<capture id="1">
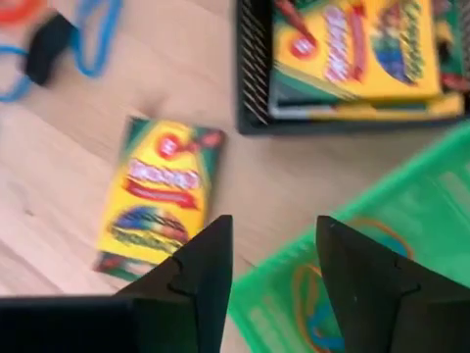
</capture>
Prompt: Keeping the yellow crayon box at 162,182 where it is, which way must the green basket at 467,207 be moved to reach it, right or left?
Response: Left

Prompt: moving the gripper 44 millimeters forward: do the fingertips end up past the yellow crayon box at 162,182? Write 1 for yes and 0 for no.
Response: 0

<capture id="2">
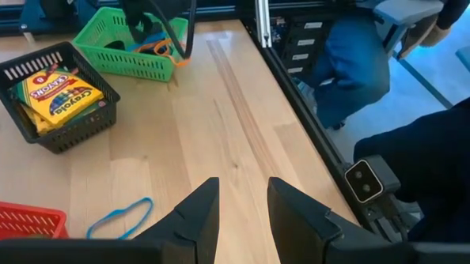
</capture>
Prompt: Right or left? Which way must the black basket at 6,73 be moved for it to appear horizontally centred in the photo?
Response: Right

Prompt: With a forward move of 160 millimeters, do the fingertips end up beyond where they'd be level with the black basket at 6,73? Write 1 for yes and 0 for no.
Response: 0

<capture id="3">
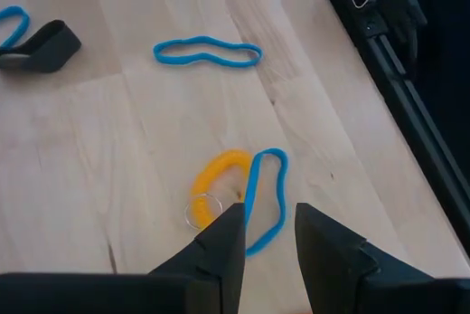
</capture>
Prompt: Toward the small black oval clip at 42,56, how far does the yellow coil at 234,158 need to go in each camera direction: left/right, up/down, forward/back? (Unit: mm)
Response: Left by 123 millimeters, up by 65 millimeters and back by 17 millimeters

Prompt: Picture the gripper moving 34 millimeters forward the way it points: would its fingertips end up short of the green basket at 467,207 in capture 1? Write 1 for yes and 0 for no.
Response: 1

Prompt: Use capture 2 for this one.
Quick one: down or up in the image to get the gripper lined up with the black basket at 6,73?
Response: Up

